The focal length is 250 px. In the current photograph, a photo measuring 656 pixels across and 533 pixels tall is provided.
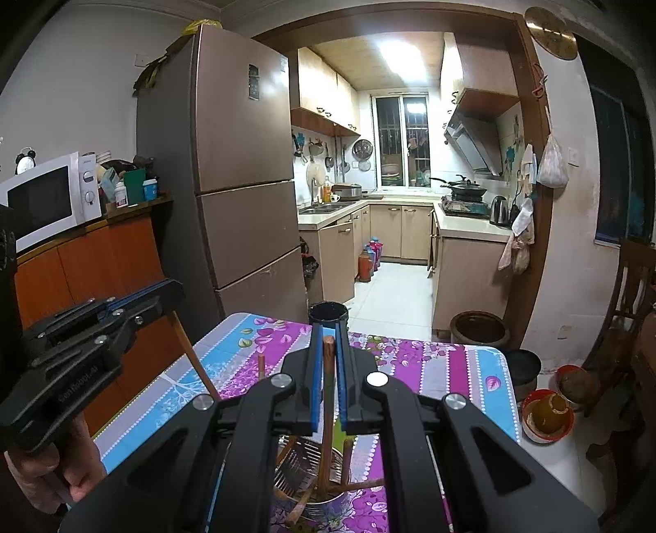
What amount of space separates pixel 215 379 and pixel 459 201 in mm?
1975

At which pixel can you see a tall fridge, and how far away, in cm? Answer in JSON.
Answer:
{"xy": [242, 164], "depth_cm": 86.4}

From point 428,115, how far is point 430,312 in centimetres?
256.0

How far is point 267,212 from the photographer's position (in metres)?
1.04

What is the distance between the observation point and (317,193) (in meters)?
2.78

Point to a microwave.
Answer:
(45, 197)

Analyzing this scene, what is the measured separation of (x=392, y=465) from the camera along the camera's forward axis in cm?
4.5

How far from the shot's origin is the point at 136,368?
72.7 cm

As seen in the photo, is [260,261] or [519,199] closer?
[260,261]

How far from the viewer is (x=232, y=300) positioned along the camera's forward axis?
91.8cm

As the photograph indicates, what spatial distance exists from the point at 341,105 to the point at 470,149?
1421 millimetres

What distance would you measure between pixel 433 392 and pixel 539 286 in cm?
107.0

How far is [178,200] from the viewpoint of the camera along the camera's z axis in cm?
80.5

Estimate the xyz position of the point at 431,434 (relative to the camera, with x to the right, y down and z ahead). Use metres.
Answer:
(0.033, 0.052, 0.063)

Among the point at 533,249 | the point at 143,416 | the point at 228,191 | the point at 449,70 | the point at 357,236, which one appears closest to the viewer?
the point at 143,416

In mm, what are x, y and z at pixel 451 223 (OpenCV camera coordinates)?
(821, -322, 1530)

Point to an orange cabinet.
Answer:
(99, 263)

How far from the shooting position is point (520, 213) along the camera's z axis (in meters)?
1.02

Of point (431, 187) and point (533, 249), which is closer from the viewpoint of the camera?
point (533, 249)

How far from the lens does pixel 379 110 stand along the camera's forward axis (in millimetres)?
2900
